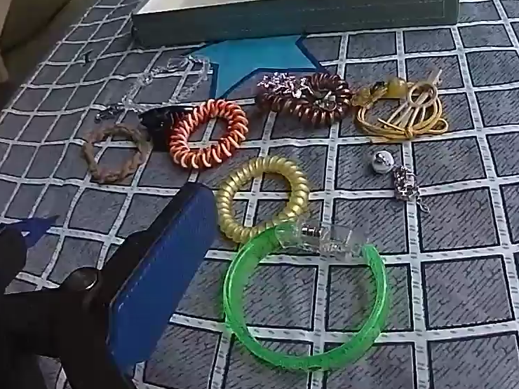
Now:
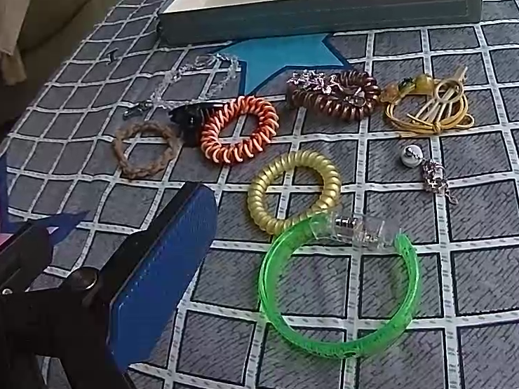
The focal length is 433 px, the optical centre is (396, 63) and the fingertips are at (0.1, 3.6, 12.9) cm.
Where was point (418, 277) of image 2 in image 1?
[387, 288]
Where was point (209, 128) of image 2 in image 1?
[178, 132]
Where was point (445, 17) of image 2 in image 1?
[420, 19]
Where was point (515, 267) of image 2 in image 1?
[488, 279]
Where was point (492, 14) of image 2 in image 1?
[469, 15]
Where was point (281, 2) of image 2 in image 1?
[255, 3]
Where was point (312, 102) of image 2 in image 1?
[281, 106]
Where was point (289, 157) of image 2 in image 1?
[257, 162]
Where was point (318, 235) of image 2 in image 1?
[284, 244]
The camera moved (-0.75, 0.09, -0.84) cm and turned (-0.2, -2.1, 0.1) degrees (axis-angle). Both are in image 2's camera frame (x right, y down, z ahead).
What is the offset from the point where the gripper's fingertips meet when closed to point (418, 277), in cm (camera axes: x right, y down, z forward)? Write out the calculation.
In image 1: (387, 288)
Lens distortion: too large to triangulate
Depth ~ 16.9 cm
Right of the camera ~ 1.0 cm
Down from the camera ~ 9.1 cm
Offset = (right, down, depth) - fingertips = (1.0, 9.1, 16.9) - (0.1, 3.6, 12.9) = (0.9, 5.5, 4.0) cm
Between the fingers? no
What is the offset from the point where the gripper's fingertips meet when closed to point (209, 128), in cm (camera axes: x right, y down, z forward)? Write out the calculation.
In image 1: (178, 132)
Lens distortion: too large to triangulate
Depth ~ 26.6 cm
Right of the camera ~ -12.4 cm
Down from the camera ~ 4.3 cm
Offset = (right, down, depth) - fingertips = (-12.4, 4.3, 26.6) - (0.1, 3.6, 12.9) = (-12.5, 0.7, 13.7) cm
Between the fingers? no
